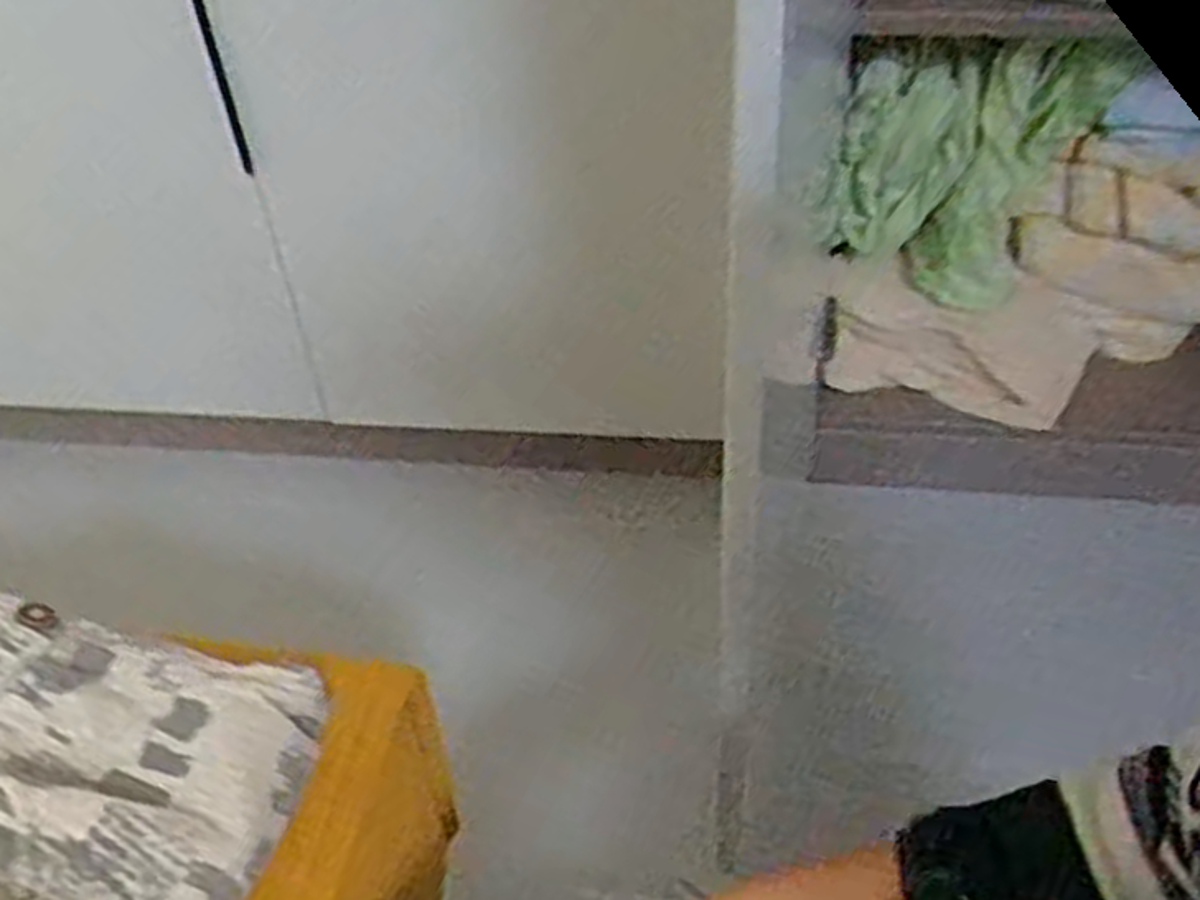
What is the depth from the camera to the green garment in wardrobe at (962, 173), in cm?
113.2
